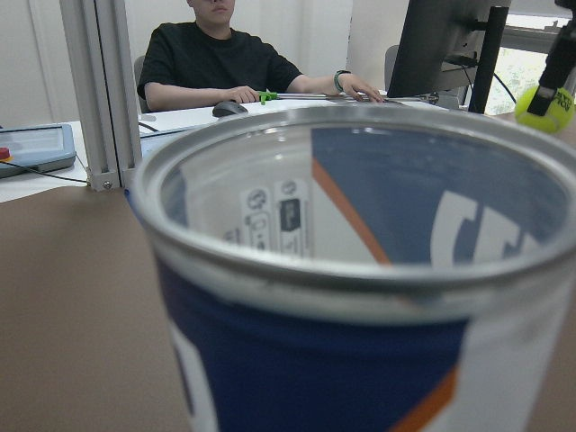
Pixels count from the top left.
**From the viewpoint of this shot, is the point at (65, 357) under 200 mm away?**
No

**Could you estimate how far the point at (97, 141) is from the camera (mm)?**
Approx. 496 mm

**camera to the point at (305, 379) distance pls
Use mm.**
Approx. 97 mm

**how far away is the point at (227, 125) from the camera in this shot
Use mm.**
Approx. 168 mm

